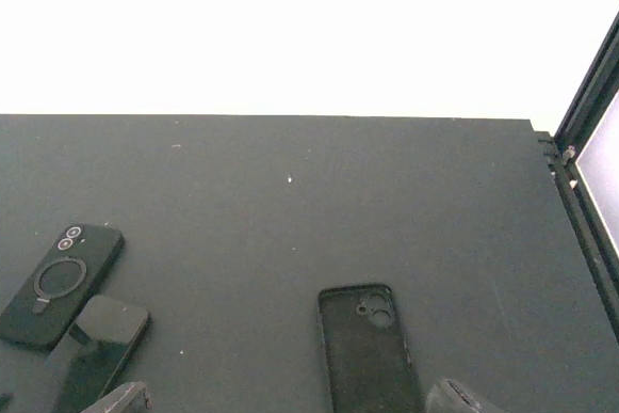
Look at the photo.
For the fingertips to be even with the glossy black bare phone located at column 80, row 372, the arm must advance 21.7 cm.
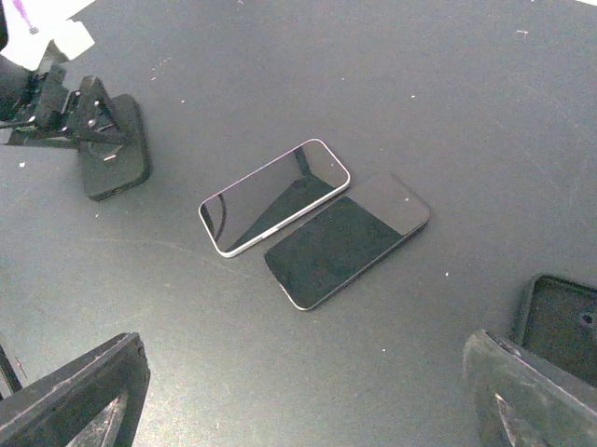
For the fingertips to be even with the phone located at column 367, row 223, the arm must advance 22.8 cm.
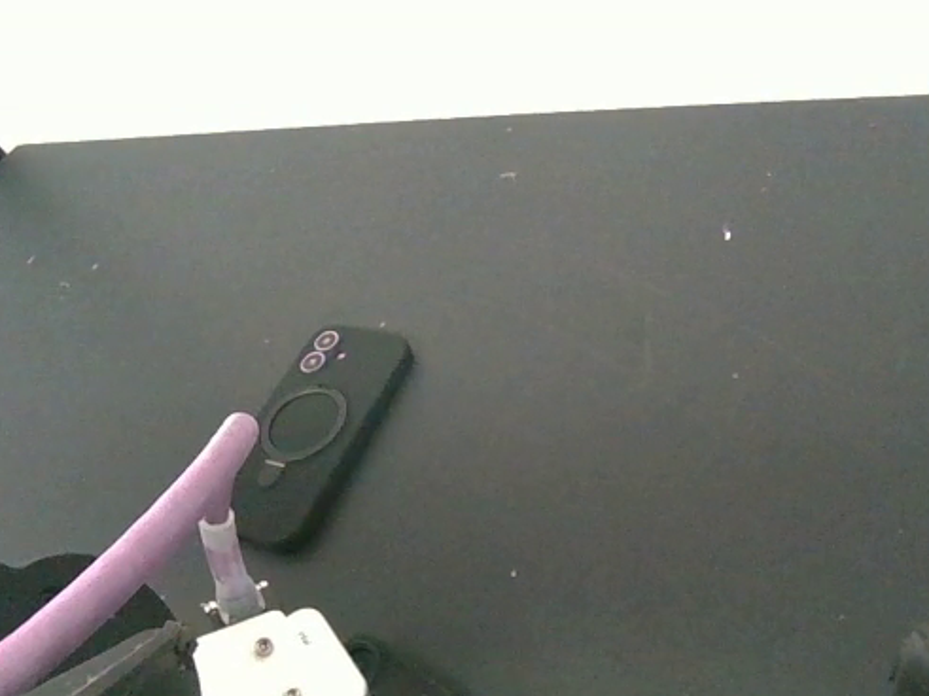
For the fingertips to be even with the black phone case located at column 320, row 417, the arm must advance 31.8 cm.
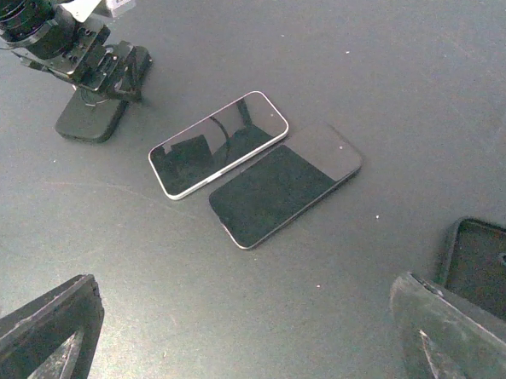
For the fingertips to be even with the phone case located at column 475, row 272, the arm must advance 13.7 cm.
